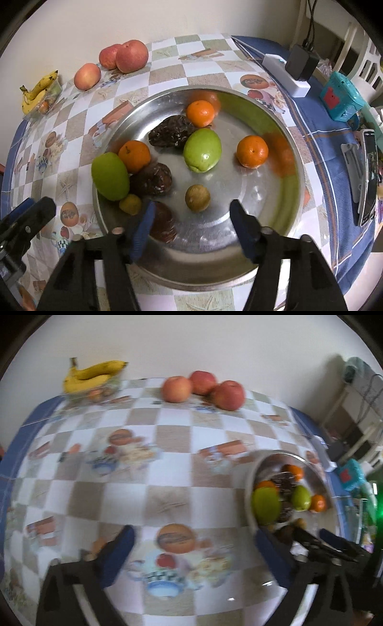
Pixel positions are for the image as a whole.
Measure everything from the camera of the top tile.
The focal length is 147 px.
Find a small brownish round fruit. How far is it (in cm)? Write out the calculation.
Pixel: (197, 198)
Edge pixels: (191, 185), (203, 209)
Size in pixels = sqrt((203 - 191)^2 + (209 - 185)^2) = 27 px
Real size ≈ 2.6 cm
Depth = focal length * real size / size in pixels = 147 * 2.6 / 27 = 14.2 cm
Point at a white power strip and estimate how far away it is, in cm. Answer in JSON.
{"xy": [286, 74], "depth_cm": 19.4}
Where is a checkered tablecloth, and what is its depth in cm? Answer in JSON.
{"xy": [167, 69], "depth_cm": 23.8}
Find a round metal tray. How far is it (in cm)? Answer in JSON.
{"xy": [261, 198], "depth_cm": 15.1}
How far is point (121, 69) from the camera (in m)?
0.241
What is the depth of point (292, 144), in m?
0.136
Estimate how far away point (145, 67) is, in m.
0.261
